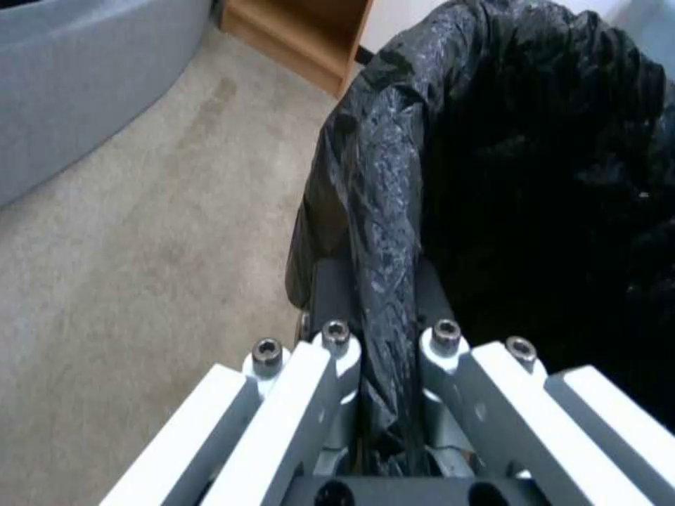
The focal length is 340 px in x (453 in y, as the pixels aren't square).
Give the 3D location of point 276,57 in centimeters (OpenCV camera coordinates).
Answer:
(-19.6, -45.3, 107.2)

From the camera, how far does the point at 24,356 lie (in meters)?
0.401

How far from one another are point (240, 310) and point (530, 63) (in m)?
0.490

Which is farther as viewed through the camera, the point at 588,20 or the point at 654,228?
the point at 654,228

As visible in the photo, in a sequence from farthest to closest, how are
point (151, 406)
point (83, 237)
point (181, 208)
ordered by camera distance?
point (181, 208) → point (83, 237) → point (151, 406)

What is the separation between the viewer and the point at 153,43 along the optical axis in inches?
25.66

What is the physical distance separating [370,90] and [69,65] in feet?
1.840

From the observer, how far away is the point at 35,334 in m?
0.416

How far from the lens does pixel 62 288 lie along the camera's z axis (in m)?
0.457

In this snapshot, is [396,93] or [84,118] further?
[84,118]

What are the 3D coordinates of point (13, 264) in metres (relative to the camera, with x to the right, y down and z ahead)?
(-0.429, 0.013, 0.447)

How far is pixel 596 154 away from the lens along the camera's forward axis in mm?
184

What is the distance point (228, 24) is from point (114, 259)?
0.736 metres

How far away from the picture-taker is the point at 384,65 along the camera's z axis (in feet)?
0.414

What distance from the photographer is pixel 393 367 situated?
8.7 centimetres

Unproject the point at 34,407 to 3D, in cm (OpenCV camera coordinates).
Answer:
(-34.2, 13.1, 38.0)

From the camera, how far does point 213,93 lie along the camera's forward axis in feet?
2.759

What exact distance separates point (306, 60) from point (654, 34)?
1.137 meters

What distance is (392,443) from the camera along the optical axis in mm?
82

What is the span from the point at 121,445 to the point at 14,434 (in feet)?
0.331

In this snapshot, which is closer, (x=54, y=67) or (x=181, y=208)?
(x=54, y=67)

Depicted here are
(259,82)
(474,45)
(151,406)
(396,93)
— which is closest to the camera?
(396,93)

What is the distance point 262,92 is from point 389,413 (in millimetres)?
957
